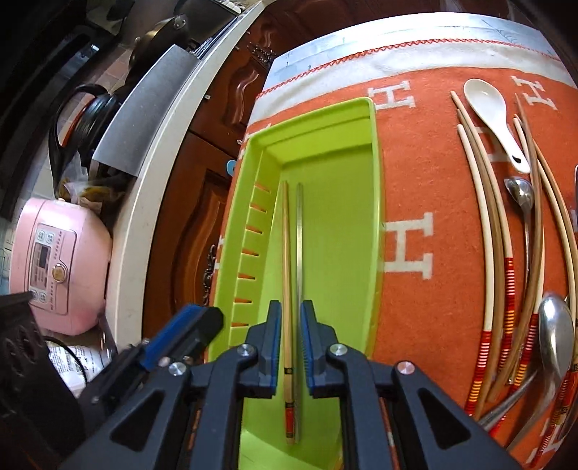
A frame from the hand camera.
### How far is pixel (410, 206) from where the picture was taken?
13.6 cm

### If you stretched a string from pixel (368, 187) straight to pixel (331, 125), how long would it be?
5.7 cm

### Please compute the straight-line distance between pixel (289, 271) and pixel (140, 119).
36.0 cm

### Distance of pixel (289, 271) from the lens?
18.1 cm

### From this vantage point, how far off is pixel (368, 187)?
15.7 cm

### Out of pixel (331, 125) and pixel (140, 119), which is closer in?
Pixel (331, 125)

